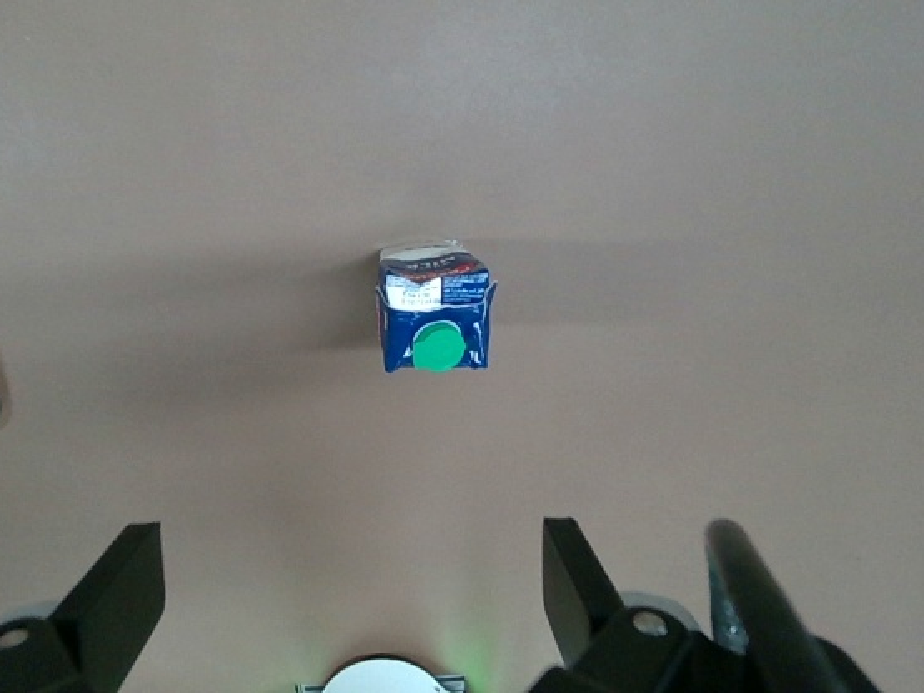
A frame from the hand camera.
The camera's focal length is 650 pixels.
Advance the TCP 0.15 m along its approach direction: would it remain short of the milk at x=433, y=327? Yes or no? Yes.
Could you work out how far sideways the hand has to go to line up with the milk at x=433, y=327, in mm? right by 37
